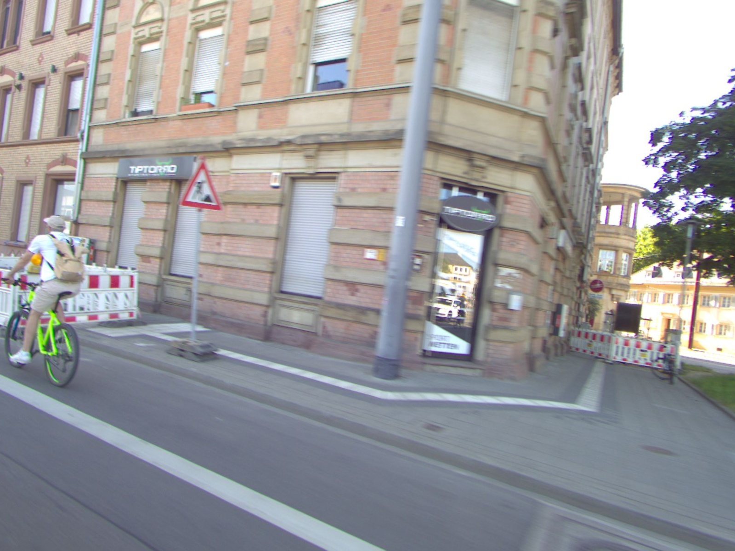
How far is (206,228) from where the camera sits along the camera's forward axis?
34.2ft

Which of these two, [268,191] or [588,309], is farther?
[588,309]

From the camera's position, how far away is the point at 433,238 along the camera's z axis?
8.14 m

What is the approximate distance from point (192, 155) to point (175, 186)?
0.96m

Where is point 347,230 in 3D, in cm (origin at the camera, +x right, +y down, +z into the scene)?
(-39, -81, 849)

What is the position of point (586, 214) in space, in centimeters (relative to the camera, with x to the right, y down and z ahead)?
(1061, -283, 2251)

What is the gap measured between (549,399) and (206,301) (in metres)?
7.42

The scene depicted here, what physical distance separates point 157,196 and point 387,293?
24.3 ft

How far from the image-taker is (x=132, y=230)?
12275mm

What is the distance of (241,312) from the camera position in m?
9.63

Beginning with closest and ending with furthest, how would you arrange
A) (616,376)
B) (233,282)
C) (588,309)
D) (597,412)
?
(597,412), (233,282), (616,376), (588,309)

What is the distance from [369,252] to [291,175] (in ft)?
8.19

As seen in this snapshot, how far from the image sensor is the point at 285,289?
9434 millimetres

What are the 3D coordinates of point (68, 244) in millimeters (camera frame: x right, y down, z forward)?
(-3231, -328, 4793)

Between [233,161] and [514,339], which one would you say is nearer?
[514,339]

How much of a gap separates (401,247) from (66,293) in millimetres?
4426

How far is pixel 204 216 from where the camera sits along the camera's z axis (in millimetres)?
10657

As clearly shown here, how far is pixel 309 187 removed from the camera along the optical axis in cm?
940

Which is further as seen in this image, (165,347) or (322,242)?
(322,242)

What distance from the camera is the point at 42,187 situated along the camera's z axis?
14180 millimetres

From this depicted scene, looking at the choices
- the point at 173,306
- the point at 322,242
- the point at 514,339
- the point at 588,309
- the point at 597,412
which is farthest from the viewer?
the point at 588,309

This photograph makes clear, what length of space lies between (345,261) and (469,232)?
2.39 metres

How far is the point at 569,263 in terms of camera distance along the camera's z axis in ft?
58.3
